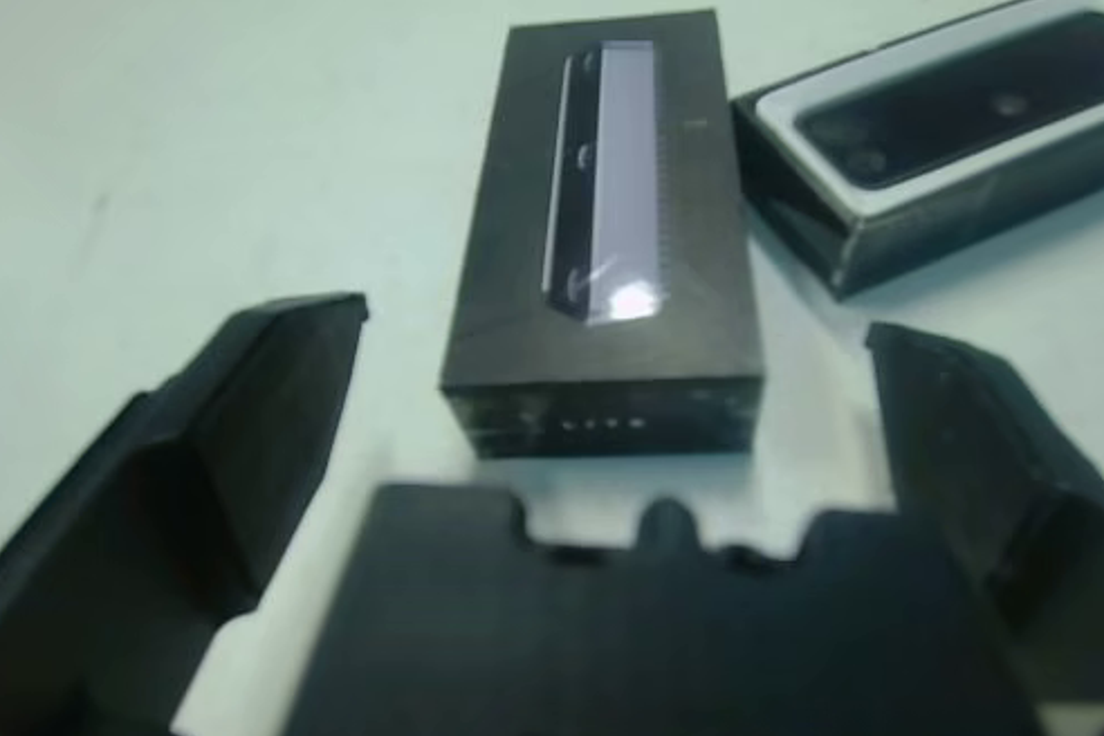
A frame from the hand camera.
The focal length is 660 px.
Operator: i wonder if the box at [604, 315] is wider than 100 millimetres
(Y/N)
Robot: N
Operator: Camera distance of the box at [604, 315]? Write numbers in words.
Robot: one hundred eleven millimetres
